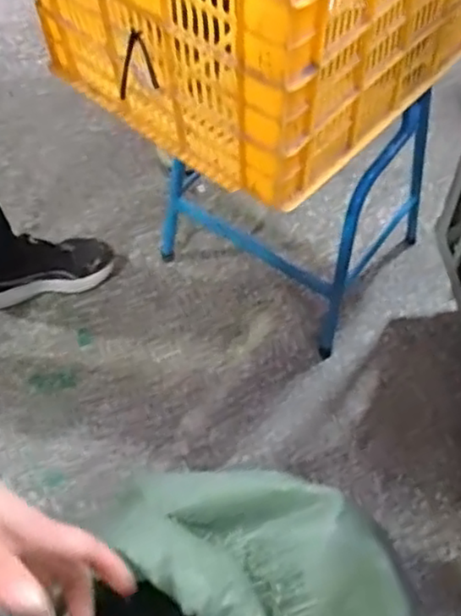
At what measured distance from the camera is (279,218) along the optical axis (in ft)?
4.717

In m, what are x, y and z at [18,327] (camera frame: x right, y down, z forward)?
(-0.395, 0.035, 1.333)

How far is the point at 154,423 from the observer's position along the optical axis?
3.950ft

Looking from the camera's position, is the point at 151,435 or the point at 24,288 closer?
the point at 151,435

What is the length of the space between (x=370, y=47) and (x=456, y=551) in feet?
2.574

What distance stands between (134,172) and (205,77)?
0.848 metres

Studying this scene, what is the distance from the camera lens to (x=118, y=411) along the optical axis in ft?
4.013

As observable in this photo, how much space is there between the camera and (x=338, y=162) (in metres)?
0.813

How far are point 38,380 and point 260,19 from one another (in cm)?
86.4

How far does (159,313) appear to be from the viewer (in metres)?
1.329

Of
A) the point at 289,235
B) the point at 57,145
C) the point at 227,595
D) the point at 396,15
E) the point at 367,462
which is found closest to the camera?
the point at 396,15

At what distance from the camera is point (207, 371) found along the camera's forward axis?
4.116 feet

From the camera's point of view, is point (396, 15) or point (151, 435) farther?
point (151, 435)

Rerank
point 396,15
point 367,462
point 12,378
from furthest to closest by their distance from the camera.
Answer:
point 12,378 → point 367,462 → point 396,15

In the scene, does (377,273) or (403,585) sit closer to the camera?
(403,585)

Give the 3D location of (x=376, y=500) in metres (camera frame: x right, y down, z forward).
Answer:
(0.245, 0.317, 1.120)

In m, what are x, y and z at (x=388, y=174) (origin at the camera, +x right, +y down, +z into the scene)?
(0.355, -0.299, 1.478)

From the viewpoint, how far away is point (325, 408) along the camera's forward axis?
1.204m

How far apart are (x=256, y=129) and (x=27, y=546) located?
460 millimetres

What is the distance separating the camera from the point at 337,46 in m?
0.653

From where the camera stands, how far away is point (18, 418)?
4.009 ft

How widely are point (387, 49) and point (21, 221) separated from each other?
96.5 cm

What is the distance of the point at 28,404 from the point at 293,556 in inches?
23.27
